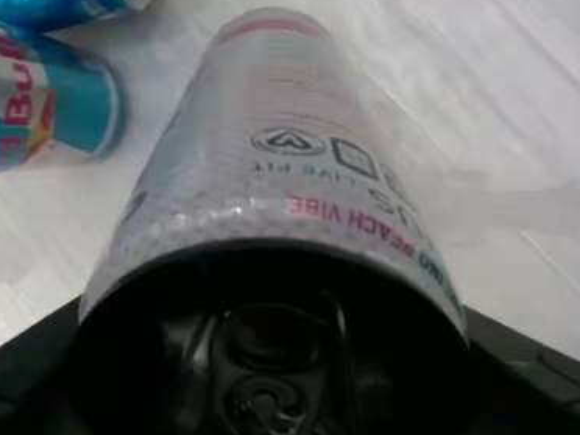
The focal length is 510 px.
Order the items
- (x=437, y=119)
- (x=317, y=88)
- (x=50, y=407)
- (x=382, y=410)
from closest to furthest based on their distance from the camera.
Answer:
(x=50, y=407) < (x=382, y=410) < (x=317, y=88) < (x=437, y=119)

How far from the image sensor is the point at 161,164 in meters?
0.086

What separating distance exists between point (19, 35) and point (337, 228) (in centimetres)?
14.4

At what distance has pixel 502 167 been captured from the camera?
20.8 centimetres

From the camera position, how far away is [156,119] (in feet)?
0.734

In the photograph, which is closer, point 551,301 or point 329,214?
point 329,214

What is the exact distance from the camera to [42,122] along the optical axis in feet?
0.524

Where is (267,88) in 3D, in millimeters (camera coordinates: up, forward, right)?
(27, 107, -5)

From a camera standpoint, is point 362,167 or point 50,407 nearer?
point 50,407

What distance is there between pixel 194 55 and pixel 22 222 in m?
0.121

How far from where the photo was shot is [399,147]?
0.696 ft

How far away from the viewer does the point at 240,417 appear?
74 mm

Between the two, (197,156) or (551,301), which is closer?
(197,156)

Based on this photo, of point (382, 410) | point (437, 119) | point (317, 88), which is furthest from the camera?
point (437, 119)

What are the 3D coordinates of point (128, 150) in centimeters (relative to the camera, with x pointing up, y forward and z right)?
(3.1, 22.8, -7.5)

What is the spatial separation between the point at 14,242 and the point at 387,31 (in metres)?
0.202

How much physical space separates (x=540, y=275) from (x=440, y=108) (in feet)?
0.249

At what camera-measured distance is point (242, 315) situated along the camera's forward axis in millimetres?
74

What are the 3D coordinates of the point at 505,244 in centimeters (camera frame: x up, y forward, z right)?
(-1.0, 21.2, 8.3)

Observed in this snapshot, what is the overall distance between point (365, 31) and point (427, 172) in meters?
0.061

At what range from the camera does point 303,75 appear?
11.9 cm

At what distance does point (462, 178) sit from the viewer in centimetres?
21.1
